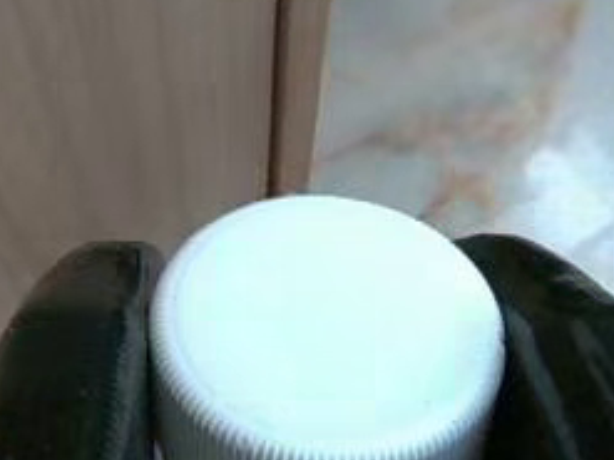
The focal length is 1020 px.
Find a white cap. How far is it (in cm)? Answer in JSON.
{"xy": [324, 331], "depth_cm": 8.0}
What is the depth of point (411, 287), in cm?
8.4
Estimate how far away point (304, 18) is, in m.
0.327
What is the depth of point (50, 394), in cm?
6.8
